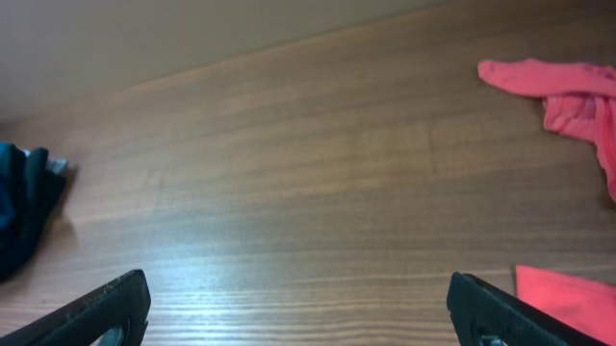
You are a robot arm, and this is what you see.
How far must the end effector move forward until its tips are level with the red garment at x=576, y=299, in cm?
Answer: 14.2 centimetres from the fingertips.
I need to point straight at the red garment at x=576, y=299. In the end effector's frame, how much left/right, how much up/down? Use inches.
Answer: To line the gripper up with the red garment at x=576, y=299 in its own frame, it should move 9.8 inches right and 6.1 inches down.
